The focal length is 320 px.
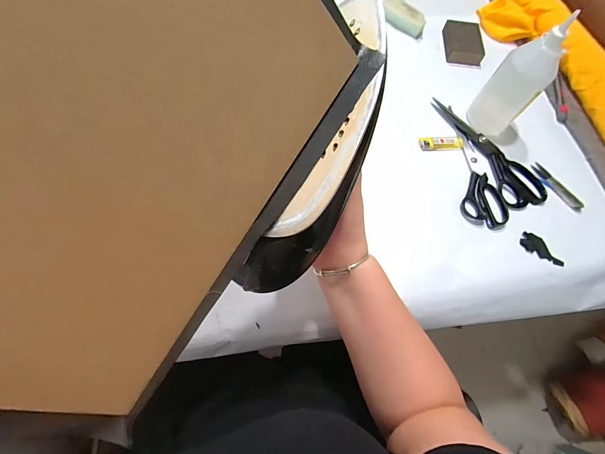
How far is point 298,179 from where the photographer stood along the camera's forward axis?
22.9cm

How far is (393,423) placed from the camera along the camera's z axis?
14.49 inches

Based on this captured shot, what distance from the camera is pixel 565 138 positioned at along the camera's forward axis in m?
0.60

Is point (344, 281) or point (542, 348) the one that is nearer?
point (344, 281)

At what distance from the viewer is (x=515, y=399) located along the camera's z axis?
1146mm

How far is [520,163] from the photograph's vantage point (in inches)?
21.88

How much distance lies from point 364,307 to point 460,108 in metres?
0.47

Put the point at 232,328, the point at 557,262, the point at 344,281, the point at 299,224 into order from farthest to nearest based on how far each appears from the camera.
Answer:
1. the point at 557,262
2. the point at 232,328
3. the point at 344,281
4. the point at 299,224

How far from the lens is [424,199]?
0.56 meters

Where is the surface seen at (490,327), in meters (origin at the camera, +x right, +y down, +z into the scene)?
(0.725, 0.388, 1.225)

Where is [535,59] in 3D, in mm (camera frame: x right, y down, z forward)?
(345, -247, 469)

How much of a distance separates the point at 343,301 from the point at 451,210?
0.28m

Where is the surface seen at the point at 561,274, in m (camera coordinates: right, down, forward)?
(0.398, 0.073, 0.488)

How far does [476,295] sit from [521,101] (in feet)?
1.07

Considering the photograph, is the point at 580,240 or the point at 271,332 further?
the point at 580,240

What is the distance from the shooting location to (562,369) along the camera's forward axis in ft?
3.74

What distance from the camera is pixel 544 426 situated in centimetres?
108.3

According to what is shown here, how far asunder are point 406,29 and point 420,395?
67.6 cm

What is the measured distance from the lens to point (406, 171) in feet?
1.94

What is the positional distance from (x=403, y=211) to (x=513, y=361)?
1007mm

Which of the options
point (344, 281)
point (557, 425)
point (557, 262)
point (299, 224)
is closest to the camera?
point (299, 224)

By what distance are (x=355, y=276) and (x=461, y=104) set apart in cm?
46.6

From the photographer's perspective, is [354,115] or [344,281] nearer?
[354,115]
